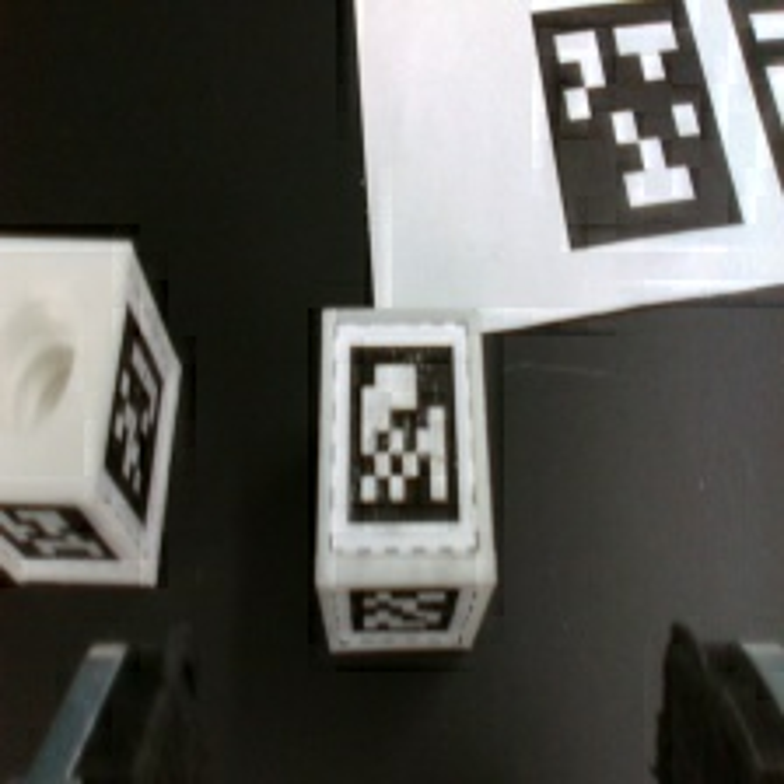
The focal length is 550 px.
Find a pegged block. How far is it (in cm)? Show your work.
Position in the image: (404, 551)
Endpoints: (320, 483), (488, 483)
Size in the image = 488 - 320 = 168 px
True size ~ 3.0 cm
Depth = focal length * true size / size in the image = 550 * 3.0 / 168 = 9.8 cm
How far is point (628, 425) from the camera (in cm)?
13.3
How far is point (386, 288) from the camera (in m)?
0.142
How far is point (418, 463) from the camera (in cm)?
9.9
